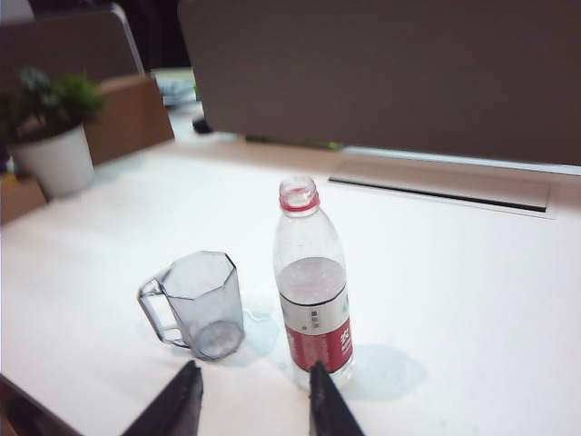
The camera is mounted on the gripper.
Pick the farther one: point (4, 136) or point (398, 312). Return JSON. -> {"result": "point (4, 136)"}
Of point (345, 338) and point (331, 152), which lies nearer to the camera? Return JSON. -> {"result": "point (345, 338)"}
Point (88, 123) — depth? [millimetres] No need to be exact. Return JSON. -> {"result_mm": 1027}
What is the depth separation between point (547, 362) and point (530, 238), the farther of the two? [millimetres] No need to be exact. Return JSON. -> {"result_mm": 172}
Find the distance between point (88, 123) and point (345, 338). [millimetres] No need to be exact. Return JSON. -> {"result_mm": 919}
